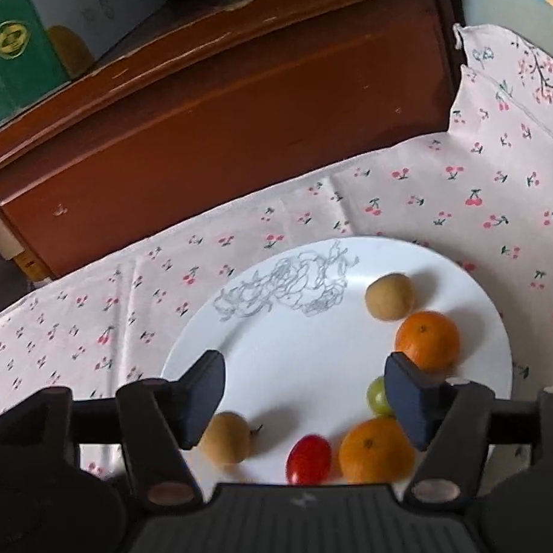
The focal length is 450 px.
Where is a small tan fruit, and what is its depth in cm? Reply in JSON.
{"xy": [391, 300], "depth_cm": 24.4}
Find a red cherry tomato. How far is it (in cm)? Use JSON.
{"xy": [310, 458], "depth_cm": 19.6}
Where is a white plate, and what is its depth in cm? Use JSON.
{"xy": [293, 330], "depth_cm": 27.7}
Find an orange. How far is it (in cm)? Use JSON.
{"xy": [428, 335], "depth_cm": 21.2}
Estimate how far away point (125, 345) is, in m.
0.322
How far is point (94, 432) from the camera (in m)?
0.085
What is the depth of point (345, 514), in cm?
5.2
